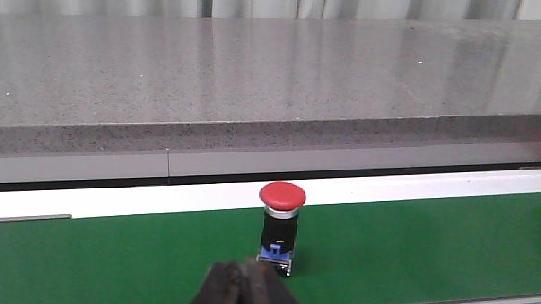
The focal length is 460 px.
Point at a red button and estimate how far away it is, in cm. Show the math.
Pixel: (279, 195)
Endpoints: (260, 196), (305, 196)
Apparent size = 305 - 260 = 45 px
True size ≈ 3.6 cm
Depth = focal length × true size / apparent size = 460 × 3.6 / 45 = 36.8 cm
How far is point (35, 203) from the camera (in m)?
0.60
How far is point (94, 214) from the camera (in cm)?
58.6
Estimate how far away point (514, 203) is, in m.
0.51
